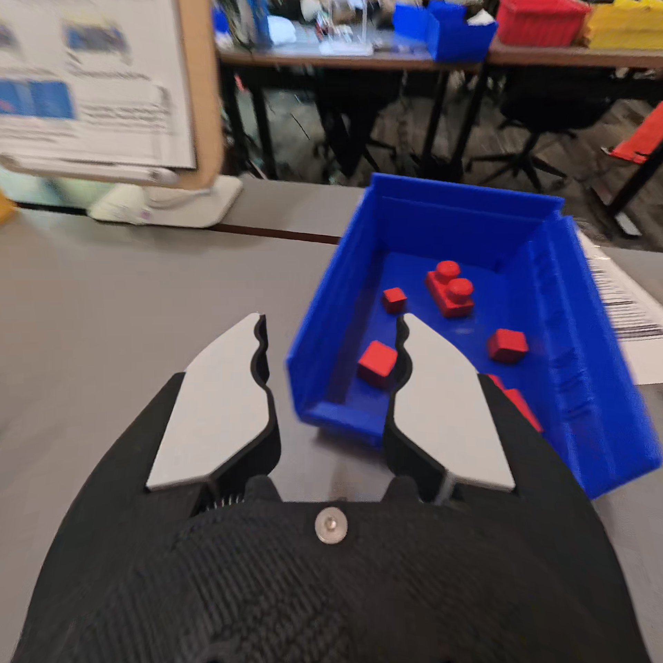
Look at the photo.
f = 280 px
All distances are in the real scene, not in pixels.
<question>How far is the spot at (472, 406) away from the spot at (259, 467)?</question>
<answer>They're about 6.0 centimetres apart.</answer>
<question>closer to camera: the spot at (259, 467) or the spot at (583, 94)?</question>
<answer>The spot at (259, 467), I think.</answer>
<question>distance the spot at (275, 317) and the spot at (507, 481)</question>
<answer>Around 30.2 centimetres.</answer>
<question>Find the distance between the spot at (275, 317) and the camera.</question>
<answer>It's 33.9 centimetres away.</answer>
